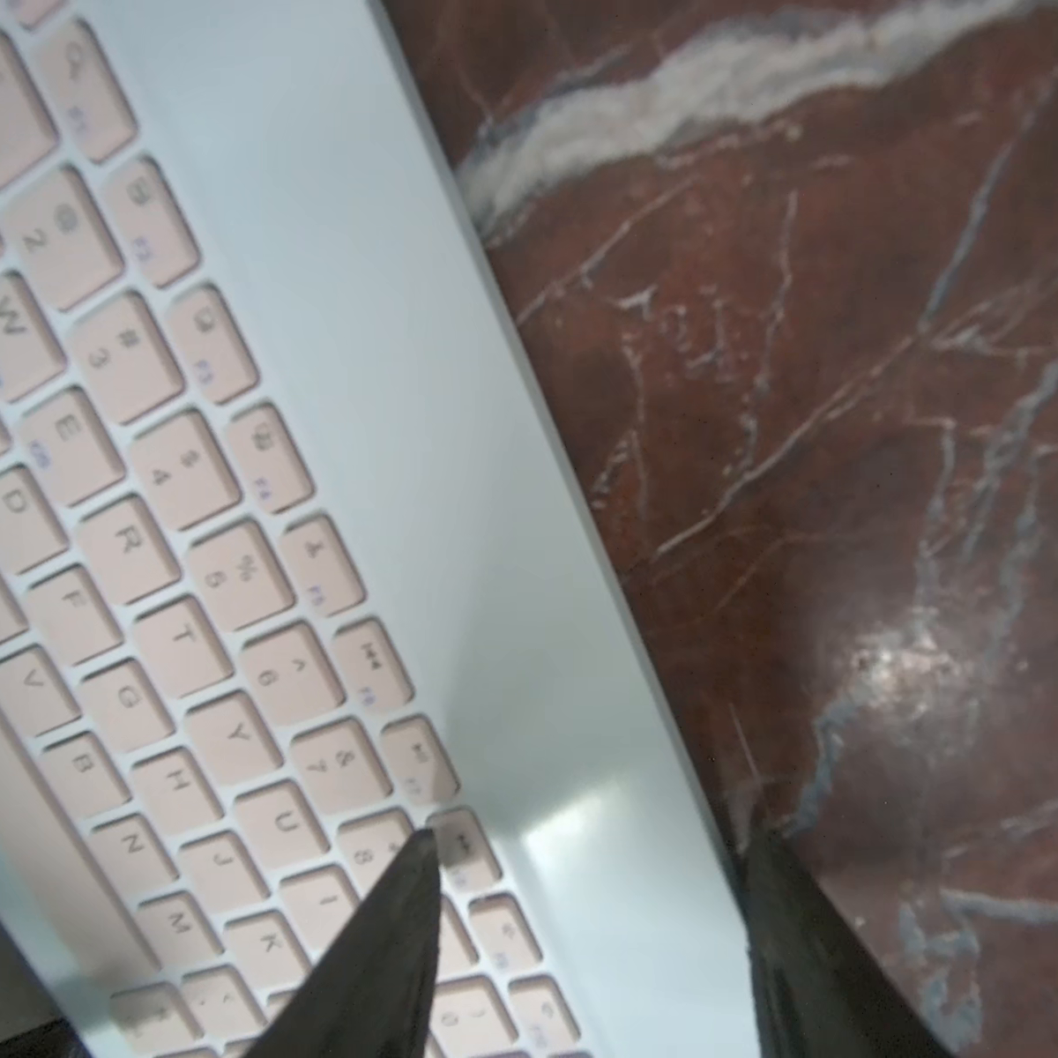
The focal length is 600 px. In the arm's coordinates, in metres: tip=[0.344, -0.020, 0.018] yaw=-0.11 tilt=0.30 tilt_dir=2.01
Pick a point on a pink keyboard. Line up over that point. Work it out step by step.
Pink keyboard: at (81, 548)
Going straight down, the gripper lands at: (590, 853)
Gap right in the picture ~ -0.085 m
Gap up in the picture ~ 0.044 m
Picture right, in the arm's axes = (cos(yaw), sin(yaw)) = (cos(-0.11), sin(-0.11)) = (0.994, -0.110)
Picture up, in the arm's axes = (-sin(yaw), cos(yaw)) = (0.110, 0.994)
Move = gap right * picture right + gap up * picture up = -0.085 * (0.994, -0.110) + 0.044 * (0.110, 0.994) = (-0.080, 0.053) m
New position = tip + move = (0.344, -0.020) + (-0.080, 0.053) = (0.264, 0.033) m
Distance to move = sqrt((-0.080)**2 + 0.053**2) = 0.096 m
Already lined up (within 0.02 m)? 0.096 >= 0.02, so no
